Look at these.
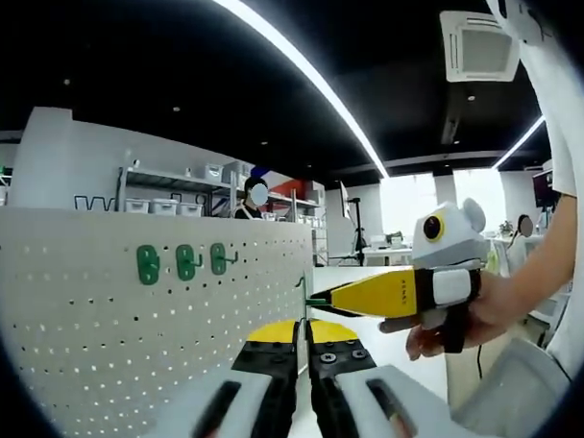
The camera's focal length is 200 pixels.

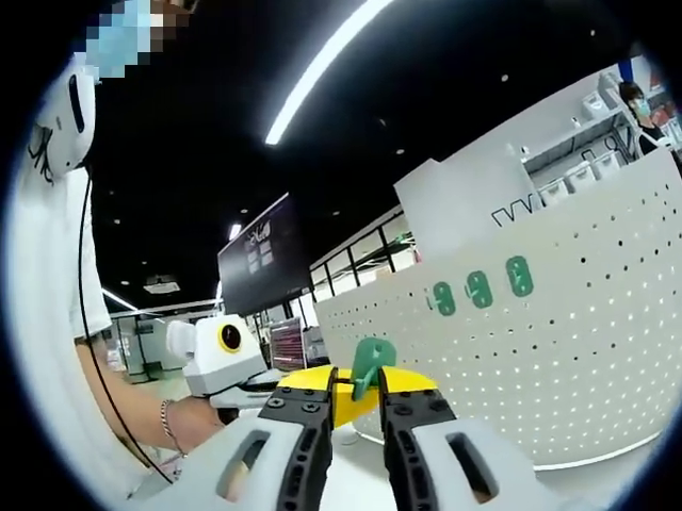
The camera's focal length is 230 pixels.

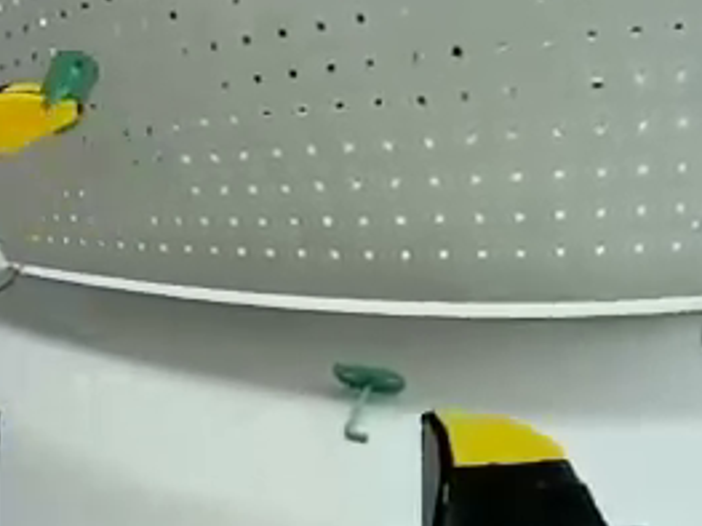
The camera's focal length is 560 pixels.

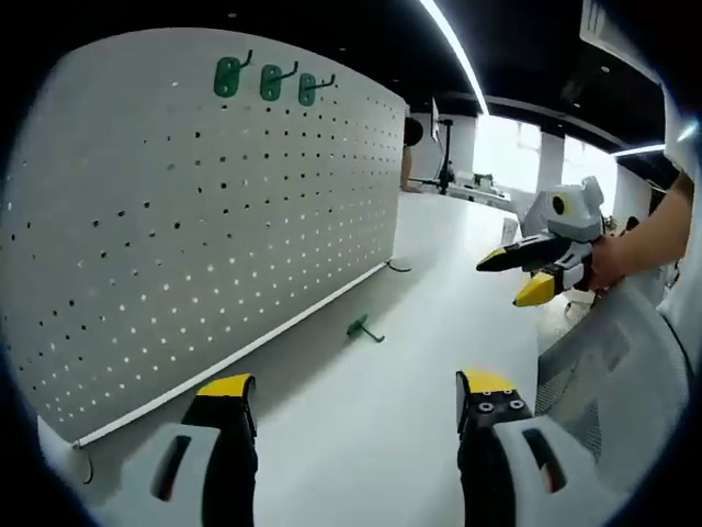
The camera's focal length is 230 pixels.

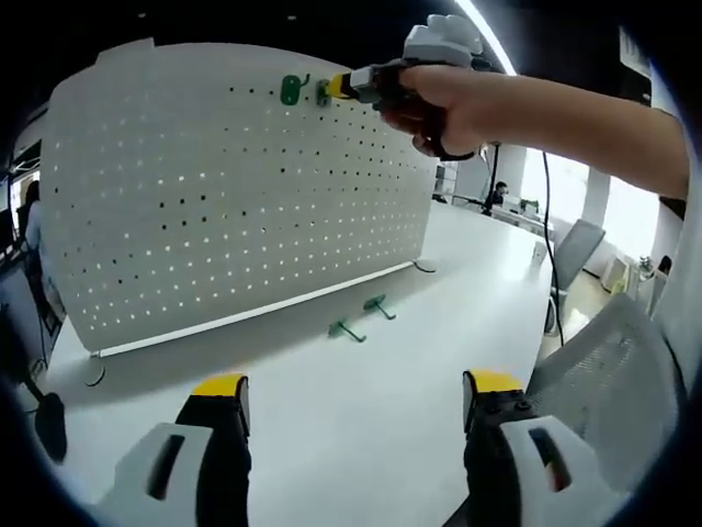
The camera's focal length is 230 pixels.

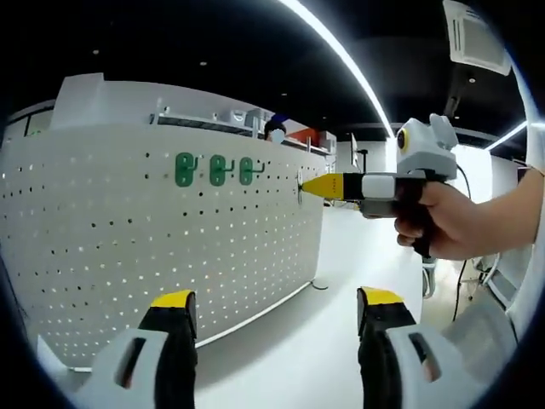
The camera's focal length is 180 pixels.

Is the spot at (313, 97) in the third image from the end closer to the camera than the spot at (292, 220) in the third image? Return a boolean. true
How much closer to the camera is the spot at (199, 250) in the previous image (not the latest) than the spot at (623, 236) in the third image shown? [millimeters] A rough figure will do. 87 mm
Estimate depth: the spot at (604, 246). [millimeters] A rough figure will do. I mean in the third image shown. 330 mm
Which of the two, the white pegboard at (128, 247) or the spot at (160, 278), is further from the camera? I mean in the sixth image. the spot at (160, 278)
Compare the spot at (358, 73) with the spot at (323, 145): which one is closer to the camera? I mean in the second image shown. the spot at (358, 73)
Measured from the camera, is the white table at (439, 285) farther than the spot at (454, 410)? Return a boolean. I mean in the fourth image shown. true
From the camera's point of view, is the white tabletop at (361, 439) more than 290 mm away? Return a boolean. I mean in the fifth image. false
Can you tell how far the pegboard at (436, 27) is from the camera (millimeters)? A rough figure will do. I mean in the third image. 290 mm
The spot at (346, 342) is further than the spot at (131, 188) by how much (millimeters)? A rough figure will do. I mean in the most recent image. 110 mm
